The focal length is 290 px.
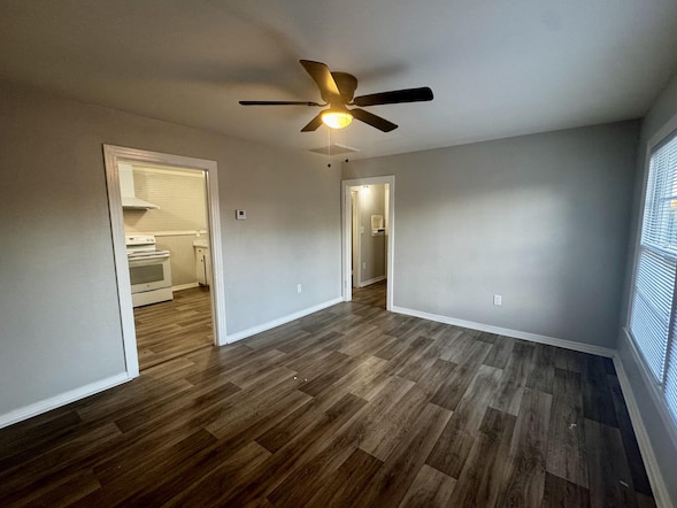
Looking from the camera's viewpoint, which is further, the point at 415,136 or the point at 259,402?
the point at 415,136

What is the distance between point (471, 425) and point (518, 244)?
7.40 feet

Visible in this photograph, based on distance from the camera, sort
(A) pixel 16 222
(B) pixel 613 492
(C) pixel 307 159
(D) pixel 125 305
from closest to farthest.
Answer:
(B) pixel 613 492 < (A) pixel 16 222 < (D) pixel 125 305 < (C) pixel 307 159

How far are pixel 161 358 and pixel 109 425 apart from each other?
40.4 inches

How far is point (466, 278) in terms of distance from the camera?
3807 mm

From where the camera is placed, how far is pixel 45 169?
2265mm

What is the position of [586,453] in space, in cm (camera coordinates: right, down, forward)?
(157, 126, 176)

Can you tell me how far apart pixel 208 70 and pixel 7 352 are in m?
2.48

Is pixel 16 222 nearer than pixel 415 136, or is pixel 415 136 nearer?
pixel 16 222

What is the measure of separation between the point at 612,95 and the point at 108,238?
4.31m

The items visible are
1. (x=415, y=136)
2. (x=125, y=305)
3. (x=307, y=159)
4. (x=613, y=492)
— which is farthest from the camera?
(x=307, y=159)

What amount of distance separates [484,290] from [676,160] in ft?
7.18

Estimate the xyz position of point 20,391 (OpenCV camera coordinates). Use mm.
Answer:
(-2378, 1031, 2227)

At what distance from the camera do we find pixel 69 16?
138 cm

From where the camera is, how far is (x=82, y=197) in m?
2.43

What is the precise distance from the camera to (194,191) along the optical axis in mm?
6267

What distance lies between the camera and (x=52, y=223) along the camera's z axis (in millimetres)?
2310

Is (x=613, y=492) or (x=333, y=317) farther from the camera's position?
(x=333, y=317)

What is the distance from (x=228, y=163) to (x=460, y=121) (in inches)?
100

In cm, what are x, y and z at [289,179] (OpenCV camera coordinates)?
(-68, -104, 406)

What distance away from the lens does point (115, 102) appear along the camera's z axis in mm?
2408

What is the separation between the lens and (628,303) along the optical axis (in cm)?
259

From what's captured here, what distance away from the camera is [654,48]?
5.13ft
